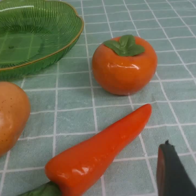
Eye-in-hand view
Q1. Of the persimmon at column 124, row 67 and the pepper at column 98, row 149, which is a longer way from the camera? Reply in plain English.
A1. Looks like the persimmon.

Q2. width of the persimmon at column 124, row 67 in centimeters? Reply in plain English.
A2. roughly 8.4 cm

